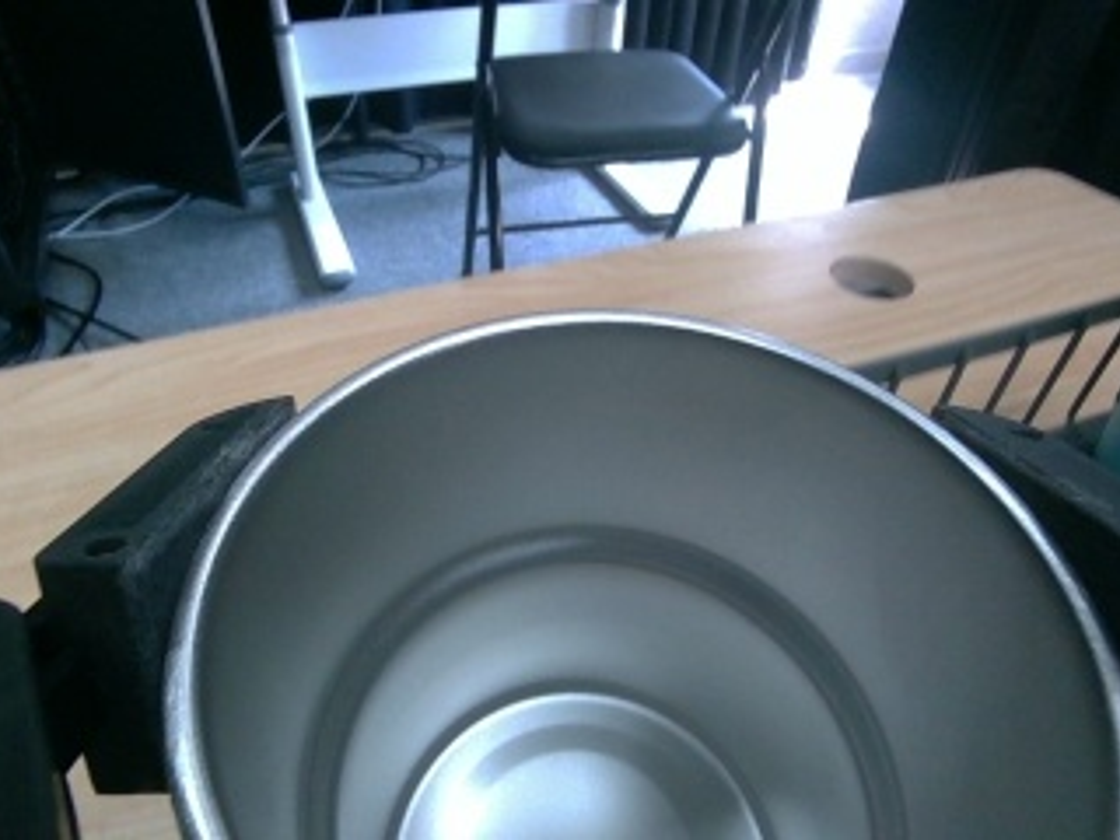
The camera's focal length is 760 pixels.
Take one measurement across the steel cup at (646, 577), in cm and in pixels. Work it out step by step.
Physical span ≈ 6.9 cm
Edge pixels: (190, 577), (1065, 577)
Apparent span = 1065 - 190 = 875 px
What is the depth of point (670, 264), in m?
0.465
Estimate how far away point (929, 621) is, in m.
0.072
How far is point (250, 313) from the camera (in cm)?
147.5
